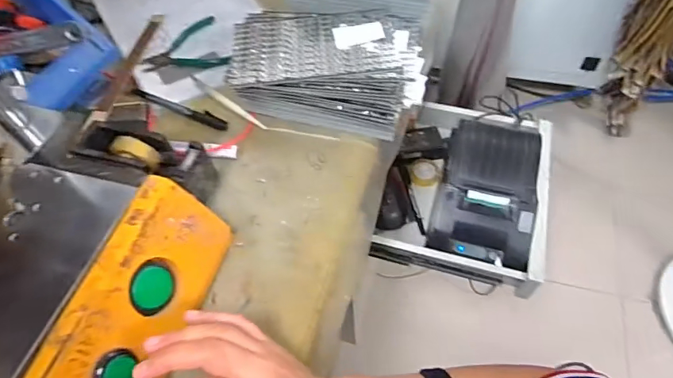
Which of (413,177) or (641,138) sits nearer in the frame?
(413,177)

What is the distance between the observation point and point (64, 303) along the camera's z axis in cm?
33.4

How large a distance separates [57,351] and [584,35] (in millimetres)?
1493

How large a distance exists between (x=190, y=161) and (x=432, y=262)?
0.372 metres

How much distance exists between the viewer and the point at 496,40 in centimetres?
108.0

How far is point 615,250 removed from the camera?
121.4 cm

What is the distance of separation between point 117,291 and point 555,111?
144.6 centimetres

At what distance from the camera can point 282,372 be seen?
318mm

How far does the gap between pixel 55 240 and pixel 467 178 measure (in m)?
0.531

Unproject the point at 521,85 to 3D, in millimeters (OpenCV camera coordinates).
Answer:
(643, -358, 1503)

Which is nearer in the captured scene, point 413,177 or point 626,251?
point 413,177

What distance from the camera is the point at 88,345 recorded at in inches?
12.92

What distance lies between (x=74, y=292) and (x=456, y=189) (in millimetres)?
467

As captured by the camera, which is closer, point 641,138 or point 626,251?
point 626,251

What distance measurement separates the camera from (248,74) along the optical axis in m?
0.498

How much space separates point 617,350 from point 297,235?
0.935 meters

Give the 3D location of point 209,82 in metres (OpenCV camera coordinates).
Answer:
(-0.168, -0.143, 0.586)

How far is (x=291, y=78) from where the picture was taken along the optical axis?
0.489m

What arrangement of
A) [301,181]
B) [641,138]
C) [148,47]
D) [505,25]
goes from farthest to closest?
[641,138], [505,25], [148,47], [301,181]

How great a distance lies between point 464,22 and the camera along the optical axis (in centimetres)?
109.0

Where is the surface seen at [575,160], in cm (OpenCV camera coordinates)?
(79.2, -9.5, 143.6)

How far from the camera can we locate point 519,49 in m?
1.460

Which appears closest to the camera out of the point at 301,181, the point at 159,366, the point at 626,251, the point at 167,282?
the point at 159,366
